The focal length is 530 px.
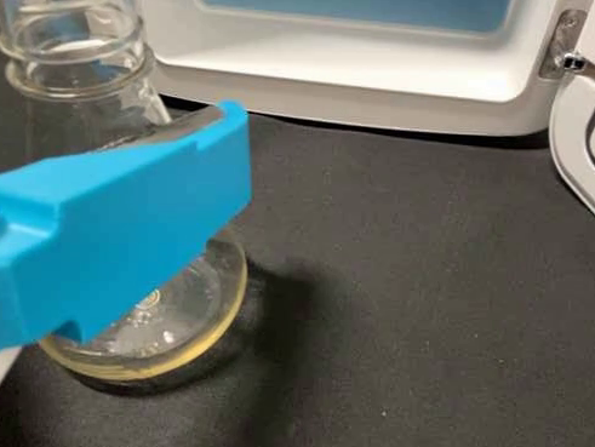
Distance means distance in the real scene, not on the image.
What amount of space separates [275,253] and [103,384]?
0.09 metres

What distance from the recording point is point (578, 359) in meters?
0.20

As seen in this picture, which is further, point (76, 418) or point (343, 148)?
point (343, 148)

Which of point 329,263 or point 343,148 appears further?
point 343,148

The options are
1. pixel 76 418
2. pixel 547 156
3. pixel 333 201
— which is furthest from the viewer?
pixel 547 156

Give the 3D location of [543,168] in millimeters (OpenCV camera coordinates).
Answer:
(130, -29, 283)

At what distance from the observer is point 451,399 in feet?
0.63

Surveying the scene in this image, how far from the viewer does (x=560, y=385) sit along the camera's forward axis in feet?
0.64

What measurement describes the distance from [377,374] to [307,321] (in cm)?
3.4

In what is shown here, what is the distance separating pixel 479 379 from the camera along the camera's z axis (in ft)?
0.65

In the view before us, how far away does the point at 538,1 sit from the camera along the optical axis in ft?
0.91

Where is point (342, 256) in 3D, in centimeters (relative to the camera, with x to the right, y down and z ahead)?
(2.0, 1.5, 23.7)

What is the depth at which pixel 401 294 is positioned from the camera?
22.2 centimetres

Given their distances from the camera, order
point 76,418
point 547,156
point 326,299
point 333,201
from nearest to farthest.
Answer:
point 76,418
point 326,299
point 333,201
point 547,156

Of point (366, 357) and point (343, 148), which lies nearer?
point (366, 357)

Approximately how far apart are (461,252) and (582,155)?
3.03 inches

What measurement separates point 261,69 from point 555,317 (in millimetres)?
196

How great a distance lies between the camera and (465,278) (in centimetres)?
22.9

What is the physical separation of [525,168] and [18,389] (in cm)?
25.5

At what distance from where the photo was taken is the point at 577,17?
24.7 cm

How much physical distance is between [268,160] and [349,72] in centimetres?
7.2

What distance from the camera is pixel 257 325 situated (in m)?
0.21

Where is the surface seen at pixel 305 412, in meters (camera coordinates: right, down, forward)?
(0.003, 0.065, 0.186)
